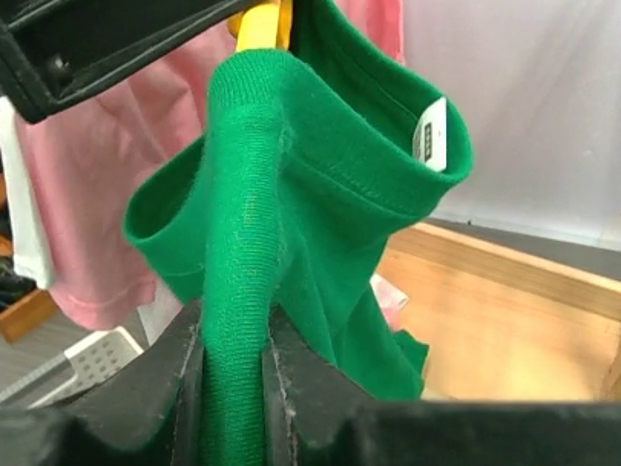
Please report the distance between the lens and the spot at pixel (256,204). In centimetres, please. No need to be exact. 12 cm
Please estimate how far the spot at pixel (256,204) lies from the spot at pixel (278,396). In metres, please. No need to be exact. 0.05 m
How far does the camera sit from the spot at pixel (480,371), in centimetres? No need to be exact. 68 cm
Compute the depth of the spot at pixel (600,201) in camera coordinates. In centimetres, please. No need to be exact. 80 cm
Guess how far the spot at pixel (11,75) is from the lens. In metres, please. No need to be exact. 0.14 m
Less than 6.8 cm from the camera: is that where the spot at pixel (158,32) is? no
